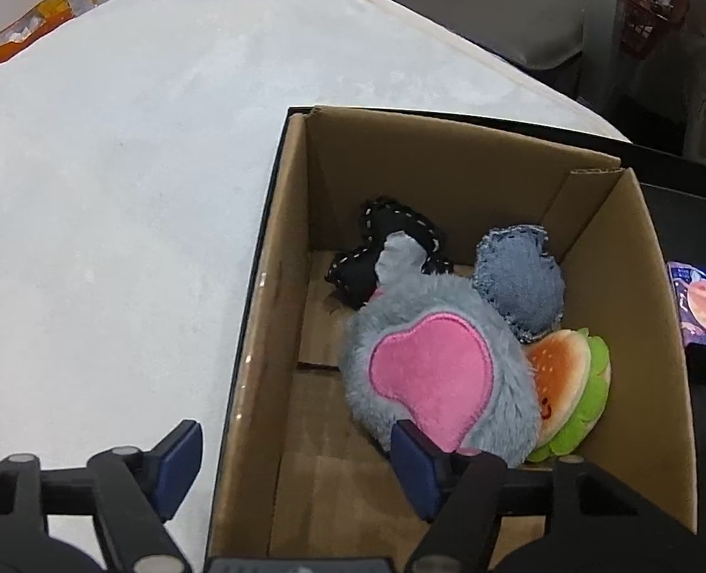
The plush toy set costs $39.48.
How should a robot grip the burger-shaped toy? Gently, around its sides.
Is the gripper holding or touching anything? It doesn't clearly hold anything, though one of its fingers is right by the fluffy grey toy and may be touching it.
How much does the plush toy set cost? $39.48
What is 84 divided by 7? 12
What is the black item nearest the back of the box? It is a black fabric item with white stitching along its edges.
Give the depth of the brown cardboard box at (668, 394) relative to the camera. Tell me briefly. Depth: 14.7 centimeters.
